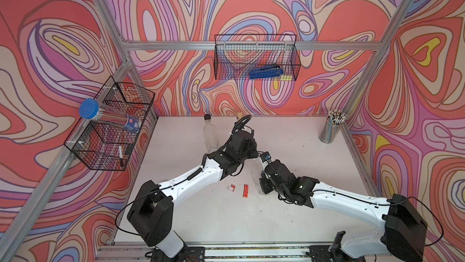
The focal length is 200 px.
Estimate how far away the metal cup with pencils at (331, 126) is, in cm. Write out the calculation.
Physical size ≈ 19.6 cm
Opposite edges: (322, 141), (340, 110)
Size in the image = √((340 − 322)² + (141 − 110)²) = 36 px
Distance from the camera = focal length × physical size ÷ size in the image = 200 × 19.6 ÷ 36 = 108.9 cm
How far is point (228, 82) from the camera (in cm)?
108.9
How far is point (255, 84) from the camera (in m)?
1.106
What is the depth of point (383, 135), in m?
0.926
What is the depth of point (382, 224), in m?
0.440
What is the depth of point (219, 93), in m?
1.140
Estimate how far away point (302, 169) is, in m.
0.997
